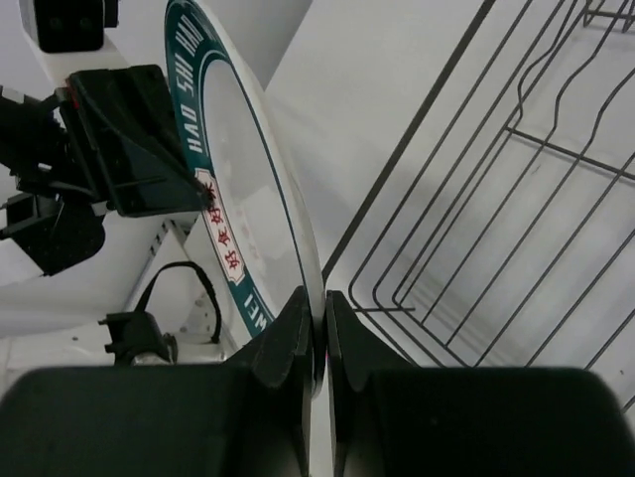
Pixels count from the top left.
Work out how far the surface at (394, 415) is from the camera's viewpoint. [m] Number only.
0.036
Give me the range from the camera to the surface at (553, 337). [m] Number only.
0.302
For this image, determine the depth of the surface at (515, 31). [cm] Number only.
37.6
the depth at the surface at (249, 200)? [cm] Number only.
22.5
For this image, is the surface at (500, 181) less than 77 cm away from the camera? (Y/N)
Y
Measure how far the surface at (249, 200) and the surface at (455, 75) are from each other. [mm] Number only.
304
